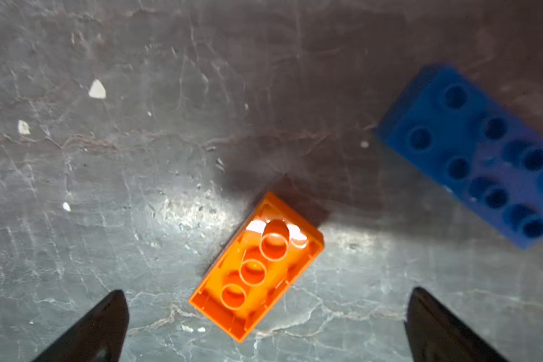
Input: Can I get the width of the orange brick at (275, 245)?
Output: 3.2 centimetres
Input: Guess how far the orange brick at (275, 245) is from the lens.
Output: 12.8 centimetres
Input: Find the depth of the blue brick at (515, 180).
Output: 9.9 centimetres
